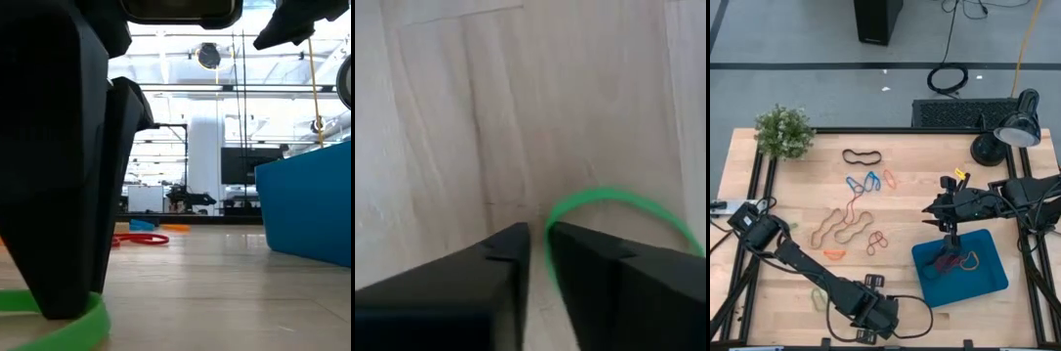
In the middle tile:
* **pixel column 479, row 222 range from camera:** 10.1cm
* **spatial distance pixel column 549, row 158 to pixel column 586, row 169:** 1.2cm
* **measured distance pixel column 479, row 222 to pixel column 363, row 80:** 5.7cm
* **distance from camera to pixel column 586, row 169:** 10.2cm
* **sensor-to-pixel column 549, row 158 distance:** 10.1cm
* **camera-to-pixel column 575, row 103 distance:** 10.0cm
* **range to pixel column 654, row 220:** 10.5cm
